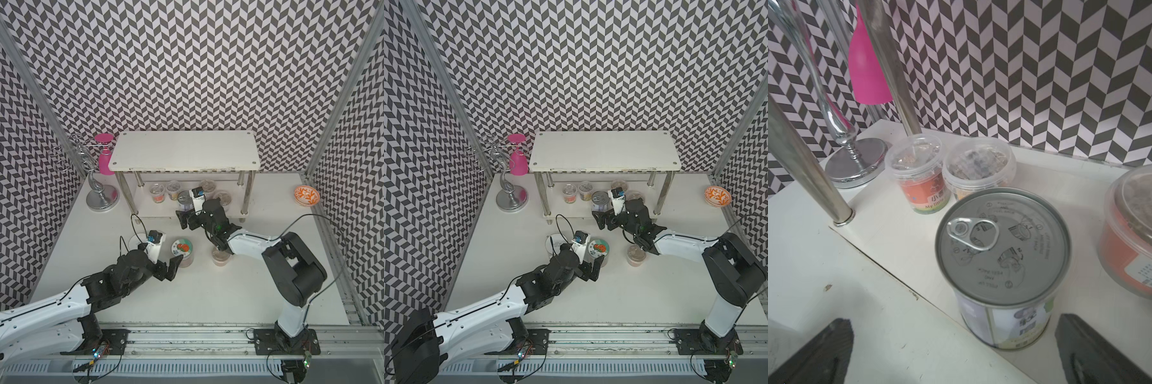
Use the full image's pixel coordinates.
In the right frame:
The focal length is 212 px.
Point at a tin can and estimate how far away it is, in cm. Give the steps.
Pixel: (1001, 245)
Opposite edges: (953, 291), (1069, 237)
Size in pixels = √((1069 - 953)² + (291 - 237)²) = 128 px
True size ≈ 7.1 cm
Distance = focal length × true size / size in pixels = 212 × 7.1 / 128 = 11.8 cm
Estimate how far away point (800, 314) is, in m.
0.274
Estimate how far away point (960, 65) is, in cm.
40.5
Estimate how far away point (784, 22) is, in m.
0.301
